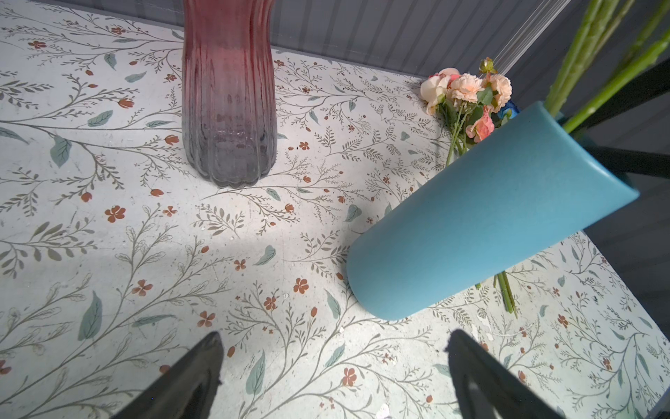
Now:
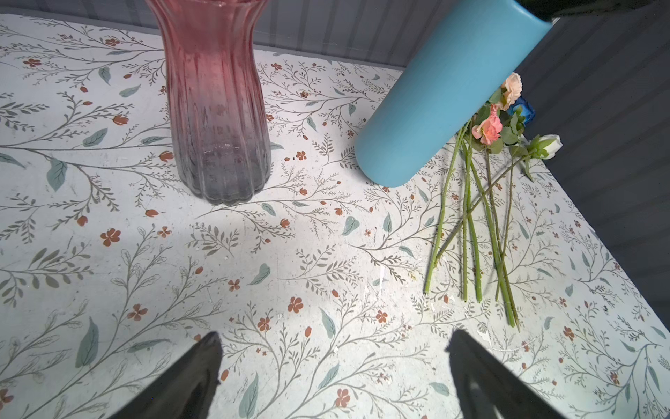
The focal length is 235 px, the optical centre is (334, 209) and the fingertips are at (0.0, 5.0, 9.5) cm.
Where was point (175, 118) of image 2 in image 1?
[188, 102]
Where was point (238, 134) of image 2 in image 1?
[249, 120]
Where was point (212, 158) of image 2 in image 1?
[223, 141]
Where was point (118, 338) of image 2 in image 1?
[122, 313]
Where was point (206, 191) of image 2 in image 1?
[214, 173]
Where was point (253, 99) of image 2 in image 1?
[266, 87]
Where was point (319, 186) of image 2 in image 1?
[322, 175]
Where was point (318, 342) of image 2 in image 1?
[323, 322]
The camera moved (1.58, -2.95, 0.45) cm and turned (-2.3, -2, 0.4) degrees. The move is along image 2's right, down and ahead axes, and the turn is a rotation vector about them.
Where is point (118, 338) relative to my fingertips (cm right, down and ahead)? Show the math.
Match in image 1: (122, 313)
Lens distortion: small
With the camera's turn undone = (122, 313) rotated by (2.3, 2, -0.4) degrees = (140, 300)
Shift in y = 300 − 338 = -38 px
Pixels from centre = 300 − 209 = 91 px
Depth = (focal length × move down − pixels from centre × move ahead) / shift = (235 × (-2.95) − 91 × 0.45) / (-38) = (-693.25 − 40.95) / (-38) = -734.2 / (-38) = 19.3 cm
Right of the camera ≈ -17.9 cm
Down from the camera ≈ 10.0 cm
From the fingertips = (right, down, depth) − fingertips = (-17.9, 10.0, 19.3) − (0.0, 5.0, 9.5) = (-17.9, 5.0, 9.8) cm
Between the fingers? no
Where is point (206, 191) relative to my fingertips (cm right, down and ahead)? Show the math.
Match in image 1: (214, 173)
Lens distortion: small
With the camera's turn undone = (214, 173) rotated by (2.3, 2, -0.4) degrees = (223, 165)
Shift in y = 165 − 191 = -26 px
Pixels from centre = 165 − 209 = -44 px
Depth = (focal length × move down − pixels from centre × move ahead) / shift = (235 × (-2.95) − (-44) × 0.45) / (-26) = (-693.25 − (-19.8)) / (-26) = -673.45 / (-26) = 25.9 cm
Right of the camera ≈ -14.1 cm
Down from the camera ≈ -1.8 cm
From the fingertips = (right, down, depth) − fingertips = (-14.1, -1.8, 25.9) − (0.0, 5.0, 9.5) = (-14.1, -6.8, 16.4) cm
Between the fingers? no
